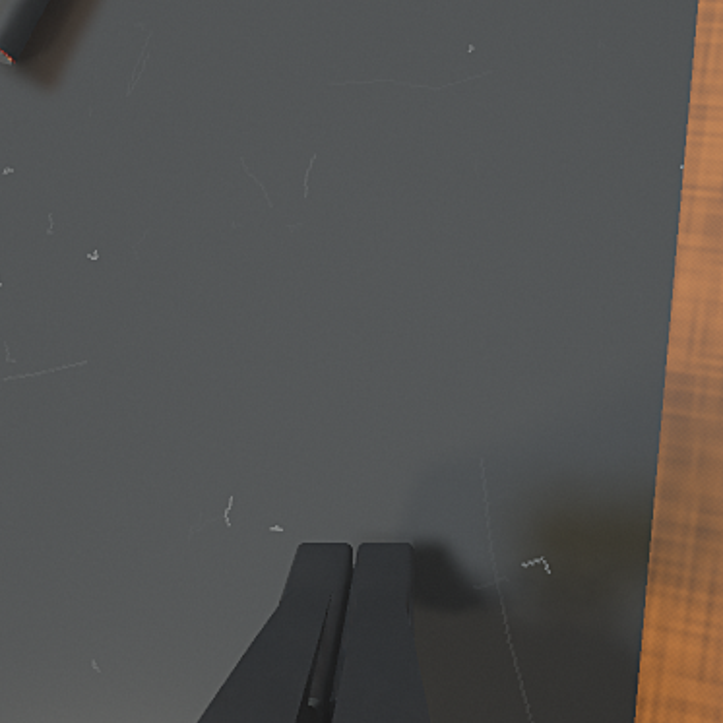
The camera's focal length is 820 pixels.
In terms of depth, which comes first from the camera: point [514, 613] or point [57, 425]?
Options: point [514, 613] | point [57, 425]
point [514, 613]
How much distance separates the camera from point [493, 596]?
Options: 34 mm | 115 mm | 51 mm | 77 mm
115 mm
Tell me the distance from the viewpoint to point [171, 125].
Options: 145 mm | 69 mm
145 mm
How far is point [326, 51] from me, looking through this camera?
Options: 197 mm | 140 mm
140 mm
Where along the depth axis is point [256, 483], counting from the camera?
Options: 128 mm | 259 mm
128 mm
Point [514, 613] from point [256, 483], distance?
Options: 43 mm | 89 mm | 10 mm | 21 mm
43 mm
